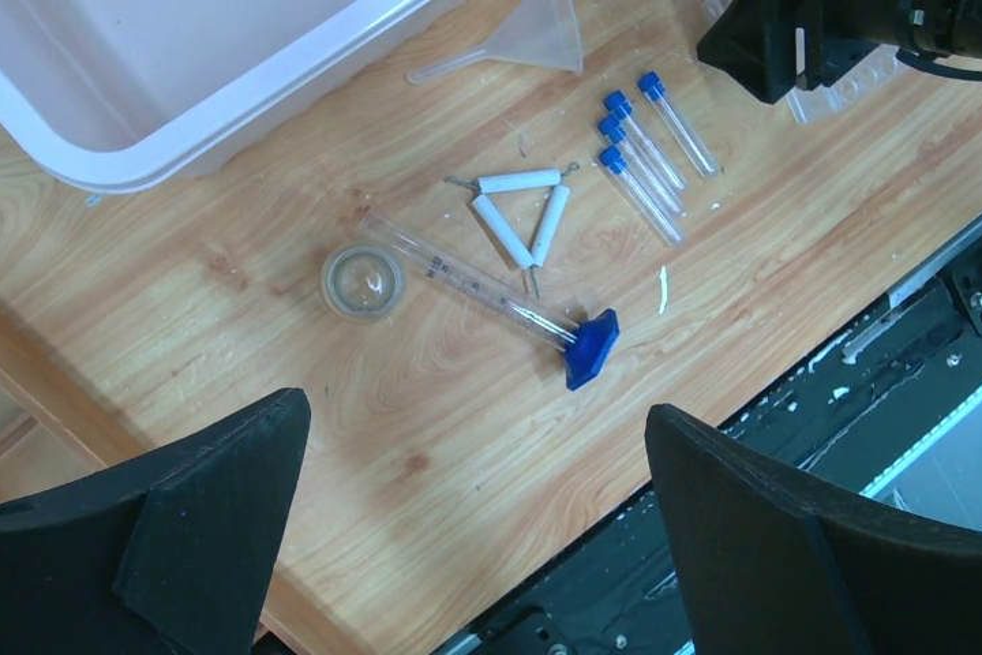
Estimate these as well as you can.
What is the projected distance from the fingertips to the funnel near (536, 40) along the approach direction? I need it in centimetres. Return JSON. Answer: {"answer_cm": 29.4}
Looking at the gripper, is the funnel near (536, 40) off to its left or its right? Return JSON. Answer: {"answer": "right"}
